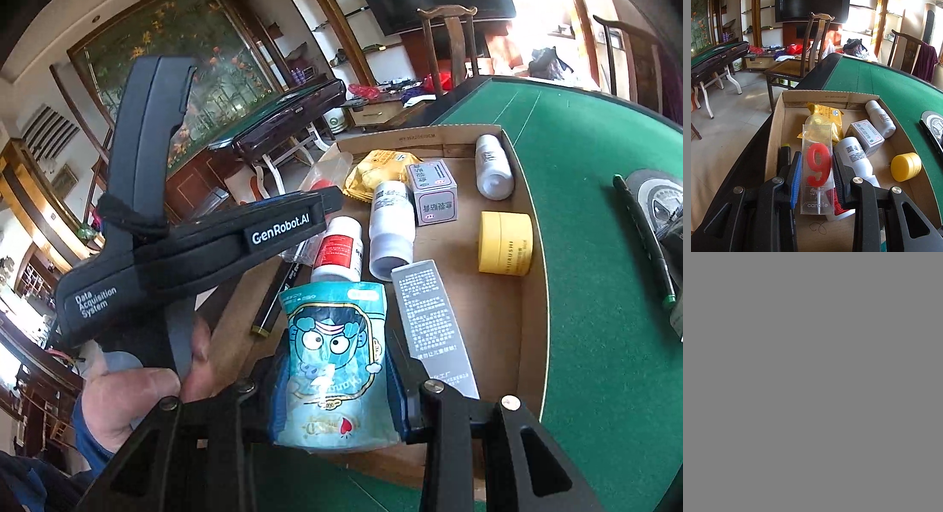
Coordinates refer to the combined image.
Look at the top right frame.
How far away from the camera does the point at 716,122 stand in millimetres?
1239

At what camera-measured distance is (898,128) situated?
20.1 cm

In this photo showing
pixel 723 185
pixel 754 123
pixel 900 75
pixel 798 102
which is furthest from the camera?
pixel 754 123

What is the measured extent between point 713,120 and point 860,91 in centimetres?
168.0

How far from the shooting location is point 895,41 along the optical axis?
91.6 cm

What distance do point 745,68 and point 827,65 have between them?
2585 mm

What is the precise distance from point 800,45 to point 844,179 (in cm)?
236.3

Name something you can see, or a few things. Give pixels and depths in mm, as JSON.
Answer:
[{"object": "cardboard tray", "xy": [775, 135], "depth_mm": 172}]

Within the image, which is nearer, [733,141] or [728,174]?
[728,174]

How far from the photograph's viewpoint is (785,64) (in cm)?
117.5

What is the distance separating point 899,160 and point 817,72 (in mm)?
356

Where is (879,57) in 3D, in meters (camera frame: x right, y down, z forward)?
(1.044, -1.140, 1.784)

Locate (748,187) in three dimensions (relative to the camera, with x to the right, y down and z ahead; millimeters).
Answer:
(-93, 84, 148)

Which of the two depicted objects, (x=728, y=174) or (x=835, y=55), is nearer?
(x=728, y=174)

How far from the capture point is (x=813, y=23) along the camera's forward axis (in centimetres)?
168.9

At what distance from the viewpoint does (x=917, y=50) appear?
827 millimetres

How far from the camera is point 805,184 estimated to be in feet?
0.355

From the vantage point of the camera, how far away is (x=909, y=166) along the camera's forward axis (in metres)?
0.137
